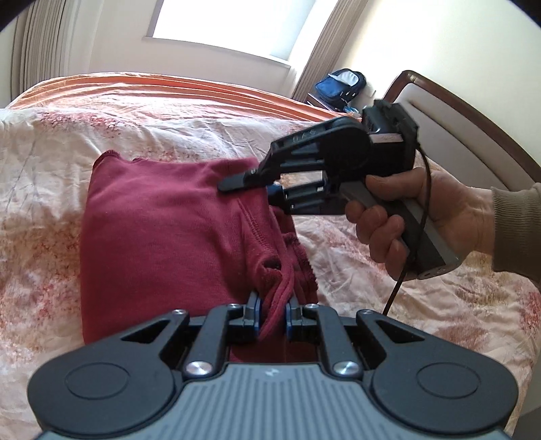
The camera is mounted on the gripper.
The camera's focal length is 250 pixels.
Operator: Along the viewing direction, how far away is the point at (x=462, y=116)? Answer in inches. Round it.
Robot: 42 in
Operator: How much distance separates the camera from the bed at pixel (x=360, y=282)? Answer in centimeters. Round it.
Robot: 32 cm
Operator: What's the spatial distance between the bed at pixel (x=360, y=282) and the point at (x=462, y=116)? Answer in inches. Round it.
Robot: 59 in
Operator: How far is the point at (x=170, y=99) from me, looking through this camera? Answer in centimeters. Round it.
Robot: 81 cm
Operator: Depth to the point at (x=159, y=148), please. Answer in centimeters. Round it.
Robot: 34 cm
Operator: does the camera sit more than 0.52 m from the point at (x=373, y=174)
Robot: no
